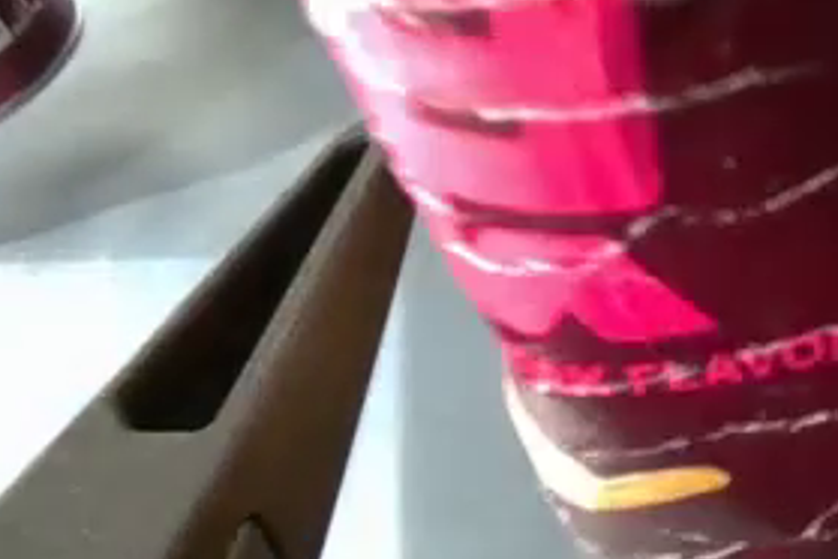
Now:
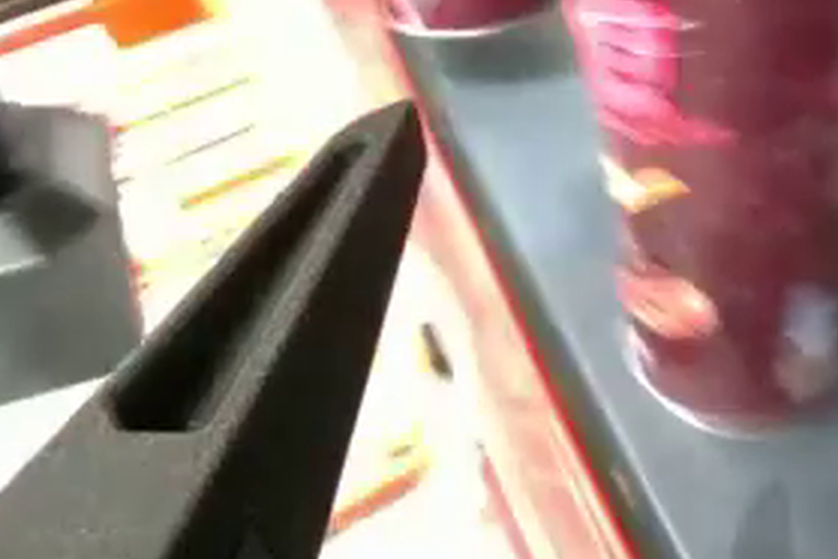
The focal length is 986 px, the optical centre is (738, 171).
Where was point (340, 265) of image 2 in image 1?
on the gripper
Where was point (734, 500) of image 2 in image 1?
out of view
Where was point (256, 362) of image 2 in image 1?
on the gripper
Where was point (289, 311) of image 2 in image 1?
on the gripper
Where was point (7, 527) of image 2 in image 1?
on the gripper
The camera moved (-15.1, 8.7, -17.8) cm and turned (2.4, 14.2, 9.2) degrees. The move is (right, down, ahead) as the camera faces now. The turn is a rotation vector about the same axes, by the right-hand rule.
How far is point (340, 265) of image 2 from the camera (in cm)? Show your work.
In image 1: it moves with the camera, so can't triangulate
Estimated depth: about 9.6 cm
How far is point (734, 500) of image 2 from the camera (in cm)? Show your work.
In image 1: out of view, so can't triangulate
Estimated depth: about 23.9 cm
